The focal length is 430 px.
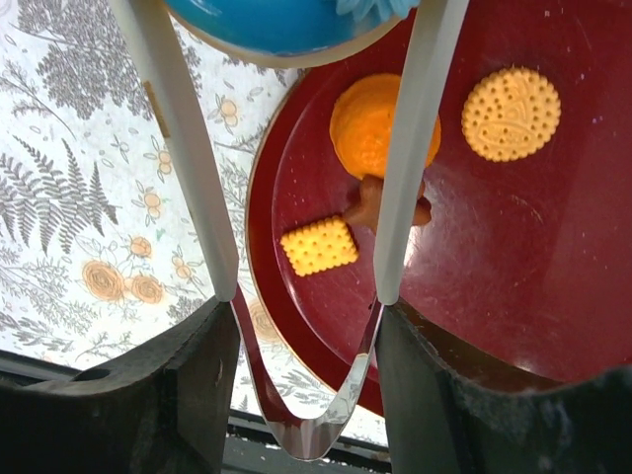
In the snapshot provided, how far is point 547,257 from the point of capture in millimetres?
265

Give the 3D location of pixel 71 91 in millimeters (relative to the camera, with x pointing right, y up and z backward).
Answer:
(-168, 100, -290)

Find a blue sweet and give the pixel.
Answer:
[281,25]

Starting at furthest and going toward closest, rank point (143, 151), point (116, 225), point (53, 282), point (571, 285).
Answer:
point (53, 282), point (116, 225), point (143, 151), point (571, 285)

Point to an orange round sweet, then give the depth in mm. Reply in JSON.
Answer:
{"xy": [365, 123], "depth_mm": 228}

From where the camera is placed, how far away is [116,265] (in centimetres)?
34.7

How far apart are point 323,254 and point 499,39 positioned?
0.159m

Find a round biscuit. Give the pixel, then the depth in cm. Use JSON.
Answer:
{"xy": [511, 114], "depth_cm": 22.6}

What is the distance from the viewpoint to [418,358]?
84 mm

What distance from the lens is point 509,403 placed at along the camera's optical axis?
0.151ft

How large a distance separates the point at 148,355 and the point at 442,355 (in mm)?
59

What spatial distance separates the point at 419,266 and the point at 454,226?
0.118 ft

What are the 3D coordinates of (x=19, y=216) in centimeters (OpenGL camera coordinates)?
(-24.6, 1.7, -34.8)

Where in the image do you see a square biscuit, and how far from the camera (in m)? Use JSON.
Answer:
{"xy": [319, 246], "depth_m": 0.284}

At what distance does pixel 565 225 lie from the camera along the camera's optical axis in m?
0.254

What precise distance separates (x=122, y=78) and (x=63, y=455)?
28.3 centimetres

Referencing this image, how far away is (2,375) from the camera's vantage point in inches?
17.41

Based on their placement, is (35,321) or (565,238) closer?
(565,238)

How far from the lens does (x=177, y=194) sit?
306mm

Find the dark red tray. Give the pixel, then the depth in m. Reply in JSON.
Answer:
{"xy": [578, 276], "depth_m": 0.266}

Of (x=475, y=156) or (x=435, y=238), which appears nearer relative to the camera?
(x=475, y=156)

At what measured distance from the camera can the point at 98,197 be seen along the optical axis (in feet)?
1.057
